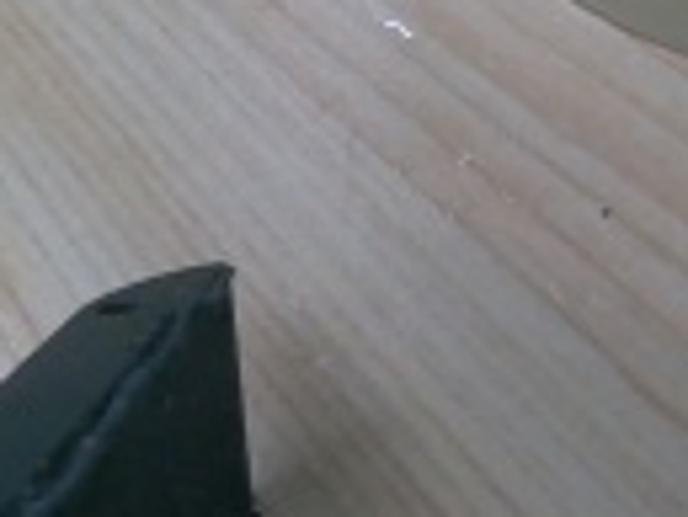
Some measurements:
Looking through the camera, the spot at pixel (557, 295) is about 4.4 inches away.
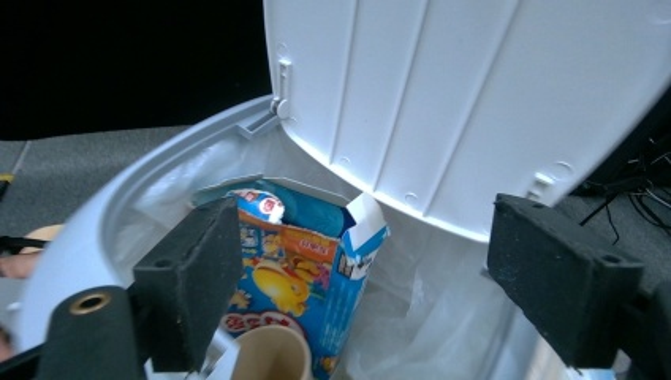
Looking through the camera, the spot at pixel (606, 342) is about 2.7 inches away.
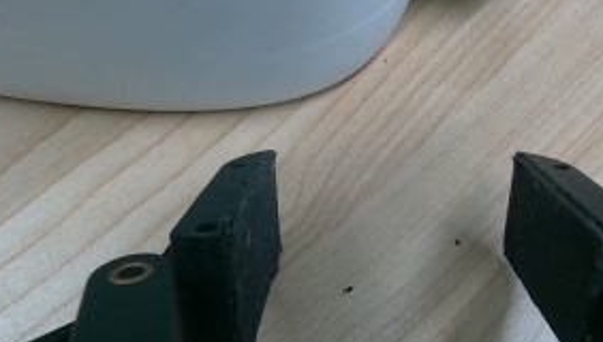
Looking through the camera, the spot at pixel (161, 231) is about 4.5 inches away.
